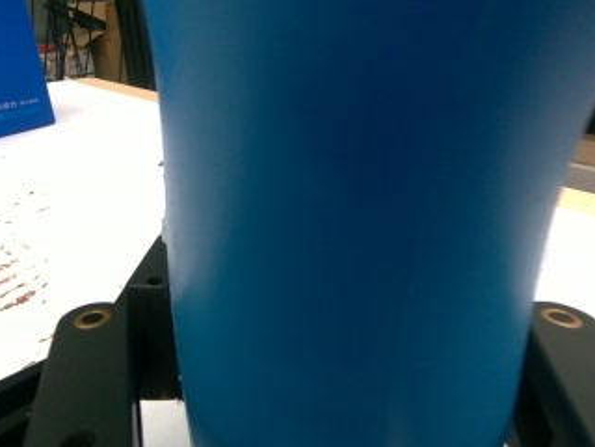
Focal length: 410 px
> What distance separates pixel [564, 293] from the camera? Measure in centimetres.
20.2 cm
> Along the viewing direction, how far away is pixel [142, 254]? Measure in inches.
8.5 in
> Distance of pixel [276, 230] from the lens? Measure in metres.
0.047 m
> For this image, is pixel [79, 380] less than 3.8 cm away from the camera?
no
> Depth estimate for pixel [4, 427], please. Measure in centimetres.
6.1 cm
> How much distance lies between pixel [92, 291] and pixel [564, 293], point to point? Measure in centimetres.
22.7 cm
